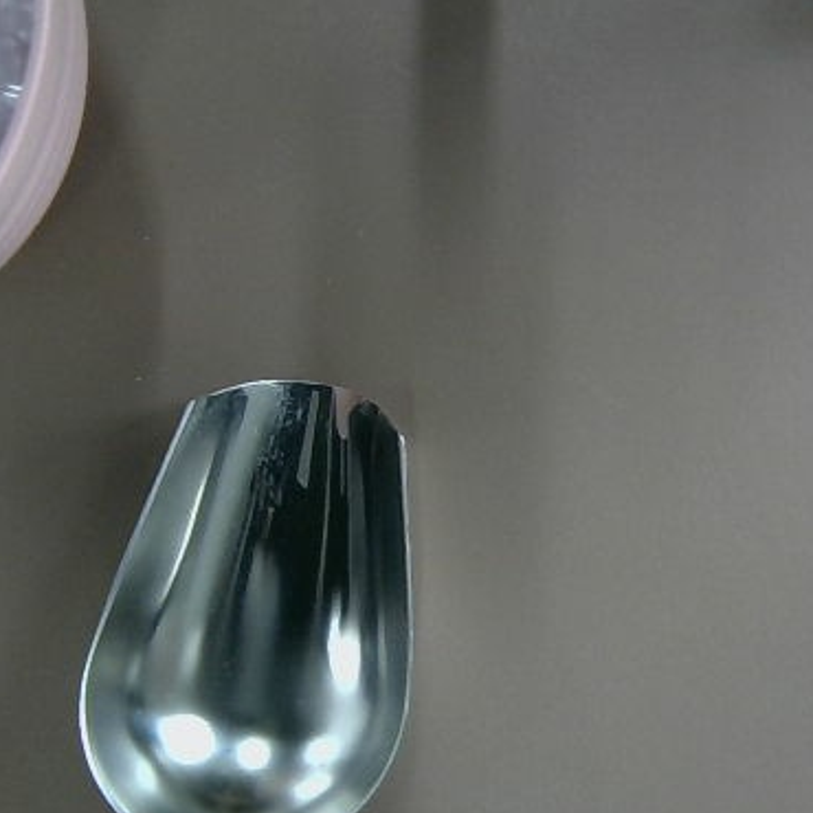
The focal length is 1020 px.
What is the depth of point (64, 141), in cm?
28.0
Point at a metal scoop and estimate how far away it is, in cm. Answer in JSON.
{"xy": [249, 627], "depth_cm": 32.0}
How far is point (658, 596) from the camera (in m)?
0.352
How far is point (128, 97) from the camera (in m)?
0.341
